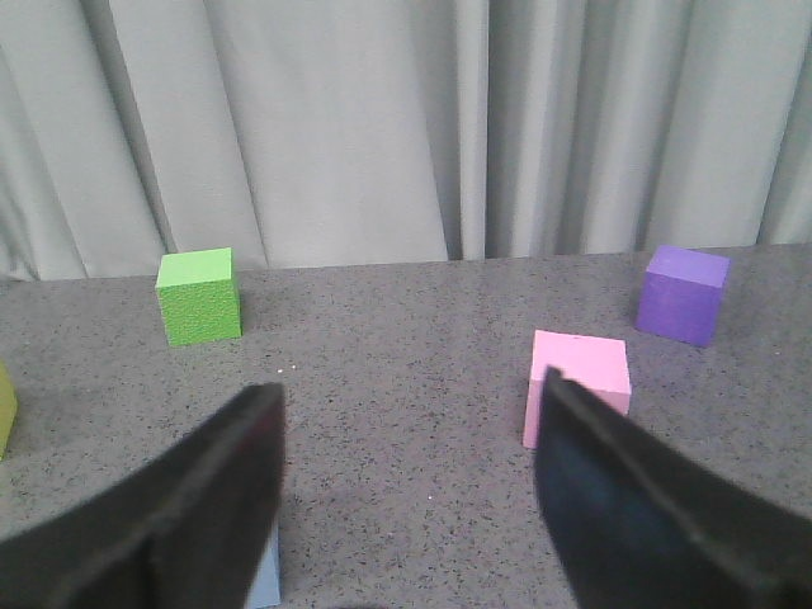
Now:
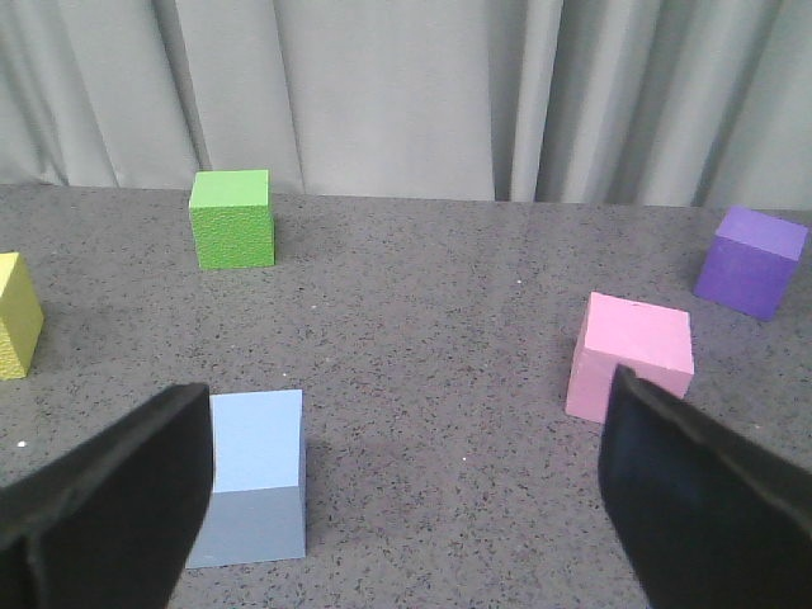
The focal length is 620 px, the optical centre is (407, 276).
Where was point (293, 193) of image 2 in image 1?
[257, 269]
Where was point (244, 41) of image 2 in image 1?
[202, 133]
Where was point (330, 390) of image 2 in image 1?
[299, 445]
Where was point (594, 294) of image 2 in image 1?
[538, 332]
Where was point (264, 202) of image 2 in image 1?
[228, 276]
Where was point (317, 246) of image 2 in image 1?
[282, 315]
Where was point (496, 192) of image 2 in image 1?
[449, 253]
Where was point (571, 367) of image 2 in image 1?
[526, 403]
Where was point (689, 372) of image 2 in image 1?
[627, 392]
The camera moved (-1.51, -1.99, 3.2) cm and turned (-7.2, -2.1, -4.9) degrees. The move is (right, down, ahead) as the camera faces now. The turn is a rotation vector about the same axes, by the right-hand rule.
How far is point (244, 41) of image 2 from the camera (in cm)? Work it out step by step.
Match in image 1: (202, 133)
Lens distortion: small
Corrected for the turn = (202, 133) rotated by (7.2, 2.1, 4.9) degrees = (236, 33)
Shift in x = 236 - 244 = -8 px, too small to triangulate
Depth ≈ 53.4 cm
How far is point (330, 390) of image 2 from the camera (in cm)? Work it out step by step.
Match in image 1: (299, 445)
Lens distortion: small
Corrected for the turn = (299, 445) rotated by (7.2, 2.1, 4.9) degrees = (314, 355)
Shift in y = 355 - 390 = -35 px
Pixels from centre = 355 - 276 = 79 px
Depth = (focal length * move down - pixels from centre * move ahead) / shift = (620 * (-1.99) - 79 * 3.2) / (-35) = (-1233.8 - 252.8) / (-35) = -1486.6 / (-35) = 42.5 cm
